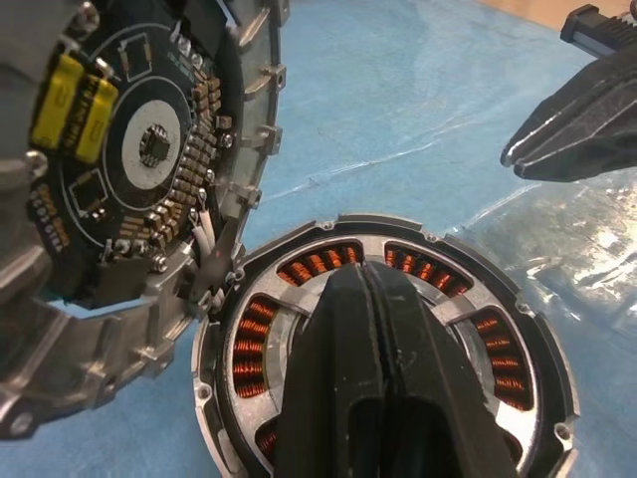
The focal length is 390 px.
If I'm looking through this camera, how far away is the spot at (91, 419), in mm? Around 114 millimeters.
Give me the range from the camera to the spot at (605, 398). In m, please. The depth is 0.135 meters.
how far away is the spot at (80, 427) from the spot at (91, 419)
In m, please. 0.003 meters
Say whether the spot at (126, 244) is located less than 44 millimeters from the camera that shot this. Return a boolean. False
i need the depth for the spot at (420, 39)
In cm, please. 36.8 centimeters from the camera.
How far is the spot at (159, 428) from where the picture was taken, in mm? 114 millimeters, roughly.
